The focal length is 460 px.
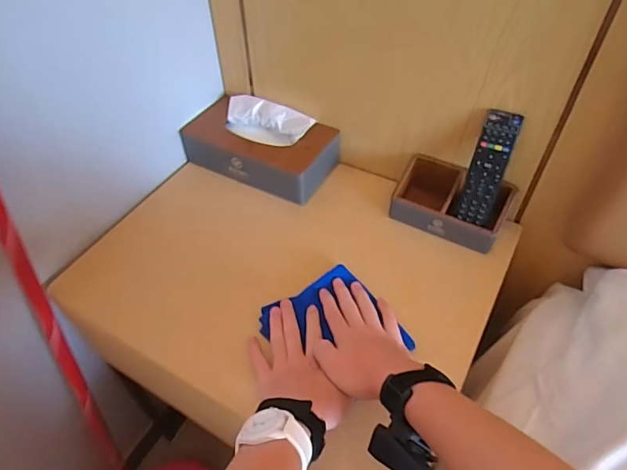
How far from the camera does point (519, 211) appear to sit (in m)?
0.697

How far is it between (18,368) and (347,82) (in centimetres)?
67.9

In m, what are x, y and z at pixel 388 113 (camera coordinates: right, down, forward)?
(0.113, -0.185, 0.702)

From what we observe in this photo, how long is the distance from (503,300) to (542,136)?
294mm

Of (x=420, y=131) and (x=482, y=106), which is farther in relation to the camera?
(x=420, y=131)

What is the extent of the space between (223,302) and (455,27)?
0.493 meters

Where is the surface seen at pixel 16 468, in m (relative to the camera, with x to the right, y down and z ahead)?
(-0.509, 0.398, 0.752)

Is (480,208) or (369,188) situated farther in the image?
(369,188)

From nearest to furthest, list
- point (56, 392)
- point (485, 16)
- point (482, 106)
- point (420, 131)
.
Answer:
point (485, 16) < point (482, 106) < point (420, 131) < point (56, 392)

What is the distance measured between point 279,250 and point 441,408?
43.1cm

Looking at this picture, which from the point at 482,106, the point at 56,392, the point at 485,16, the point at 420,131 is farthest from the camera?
the point at 56,392

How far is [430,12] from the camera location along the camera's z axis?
55.9 cm

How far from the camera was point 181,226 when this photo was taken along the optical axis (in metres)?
0.747

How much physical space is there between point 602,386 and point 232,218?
55.6 cm

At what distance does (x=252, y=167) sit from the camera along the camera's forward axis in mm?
752

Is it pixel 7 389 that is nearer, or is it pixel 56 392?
pixel 7 389

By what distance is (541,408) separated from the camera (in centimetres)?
55.3

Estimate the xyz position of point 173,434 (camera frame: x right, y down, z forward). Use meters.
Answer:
(-0.358, 0.510, 1.149)

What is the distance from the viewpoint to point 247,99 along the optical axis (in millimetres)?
816

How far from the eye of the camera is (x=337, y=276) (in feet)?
2.062

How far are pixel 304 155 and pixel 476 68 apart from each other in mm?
282

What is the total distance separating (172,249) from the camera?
28.52 inches

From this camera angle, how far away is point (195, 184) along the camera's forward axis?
2.589 feet
